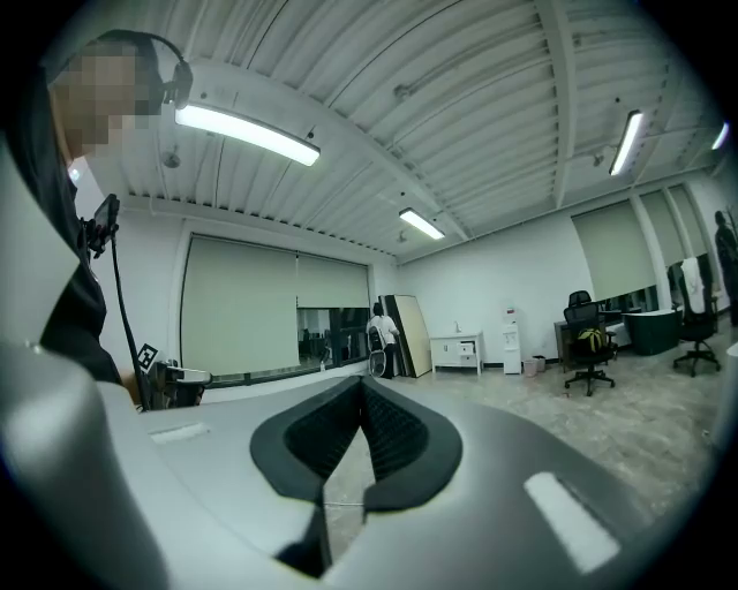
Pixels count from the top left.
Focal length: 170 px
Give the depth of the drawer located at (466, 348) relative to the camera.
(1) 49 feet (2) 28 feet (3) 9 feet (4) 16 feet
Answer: 3
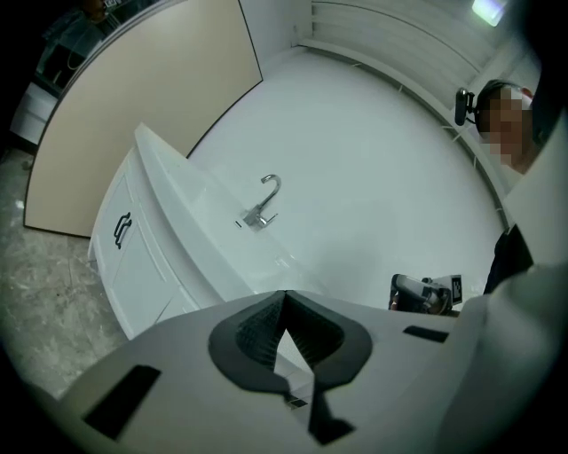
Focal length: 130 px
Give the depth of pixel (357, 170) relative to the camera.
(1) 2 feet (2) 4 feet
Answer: 1
